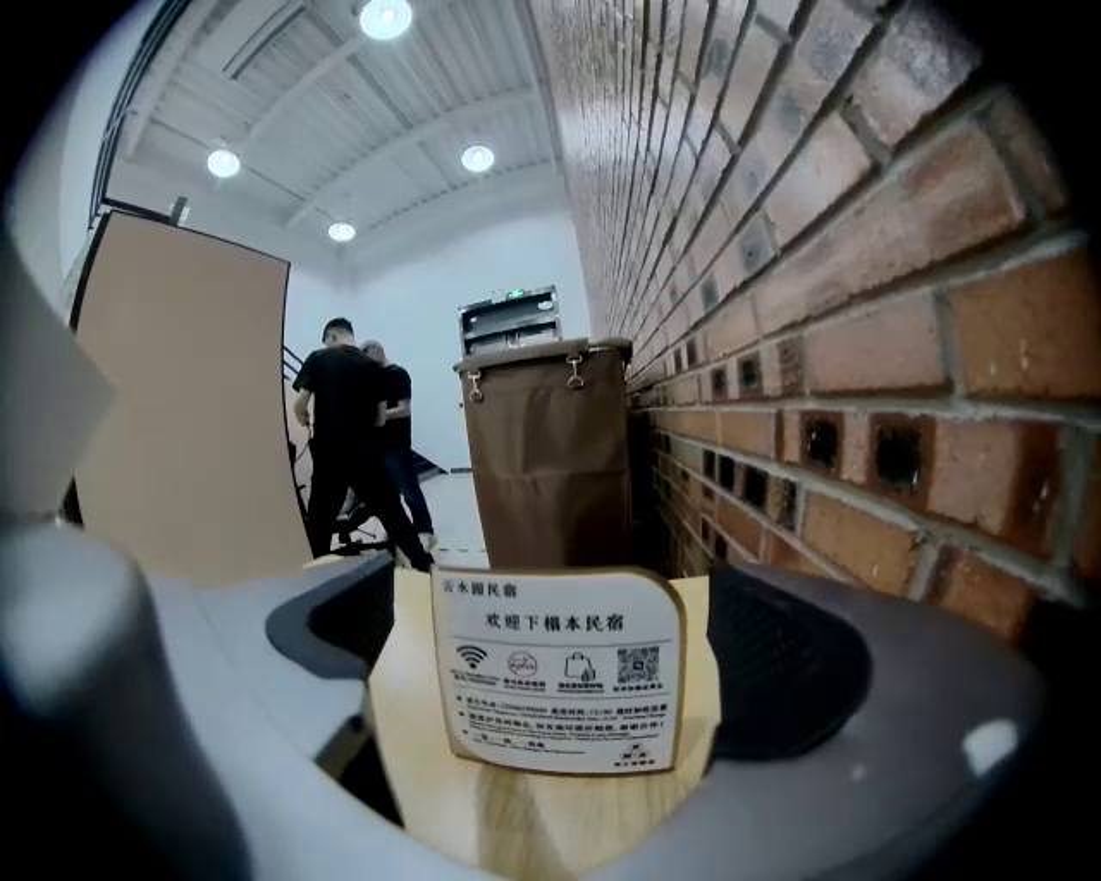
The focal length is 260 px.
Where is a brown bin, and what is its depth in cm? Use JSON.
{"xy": [544, 408], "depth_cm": 53.7}
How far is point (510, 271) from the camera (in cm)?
420.2
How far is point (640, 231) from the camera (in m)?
0.51
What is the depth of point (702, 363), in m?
0.35
